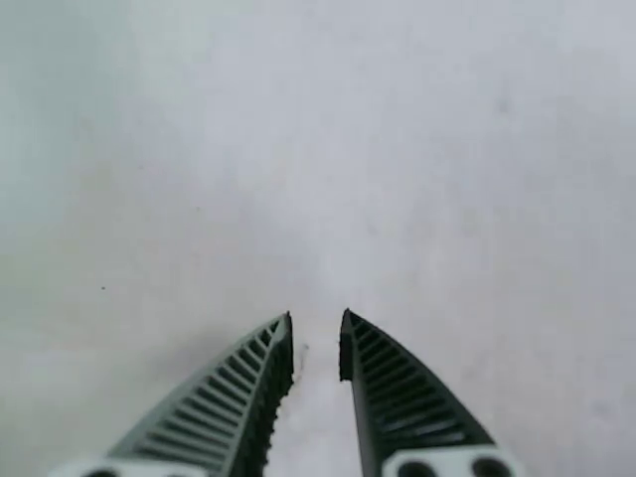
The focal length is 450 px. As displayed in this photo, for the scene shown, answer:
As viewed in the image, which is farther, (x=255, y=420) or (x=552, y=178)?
(x=552, y=178)

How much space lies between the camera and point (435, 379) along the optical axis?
0.098 meters

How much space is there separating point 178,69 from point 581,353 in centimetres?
18.4

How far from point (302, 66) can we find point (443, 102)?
5.7cm

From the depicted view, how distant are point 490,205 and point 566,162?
0.113ft

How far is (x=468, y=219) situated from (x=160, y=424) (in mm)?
128

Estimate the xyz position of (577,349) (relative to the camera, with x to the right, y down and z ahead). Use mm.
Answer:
(94, 40, 164)

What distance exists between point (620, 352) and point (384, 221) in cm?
9.8

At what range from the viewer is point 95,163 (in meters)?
0.167

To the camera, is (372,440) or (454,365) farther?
(454,365)

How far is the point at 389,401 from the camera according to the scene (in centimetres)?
9.3

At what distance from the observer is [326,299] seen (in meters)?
0.163

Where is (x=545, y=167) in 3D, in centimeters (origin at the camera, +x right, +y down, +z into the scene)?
(8.7, -2.8, 17.3)

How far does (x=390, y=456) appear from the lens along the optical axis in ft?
0.259

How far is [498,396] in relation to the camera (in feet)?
0.524

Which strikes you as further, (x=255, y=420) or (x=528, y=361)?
(x=528, y=361)

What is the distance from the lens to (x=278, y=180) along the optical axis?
0.169m

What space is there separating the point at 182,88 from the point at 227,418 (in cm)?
13.1

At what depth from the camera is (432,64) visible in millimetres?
178

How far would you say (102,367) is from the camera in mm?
153

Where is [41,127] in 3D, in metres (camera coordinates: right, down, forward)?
(-0.104, -0.042, 0.168)
